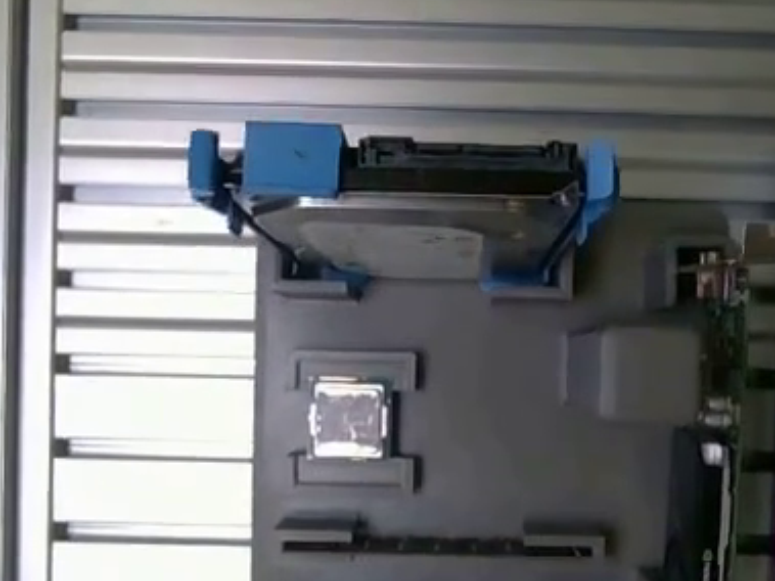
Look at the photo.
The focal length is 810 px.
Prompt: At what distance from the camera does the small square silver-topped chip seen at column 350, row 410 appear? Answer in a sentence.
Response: The small square silver-topped chip seen at column 350, row 410 appears at a camera distance of 35.5 cm.

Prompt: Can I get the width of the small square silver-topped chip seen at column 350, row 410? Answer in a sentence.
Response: The estimated width of the small square silver-topped chip seen at column 350, row 410 is 3.4 cm.

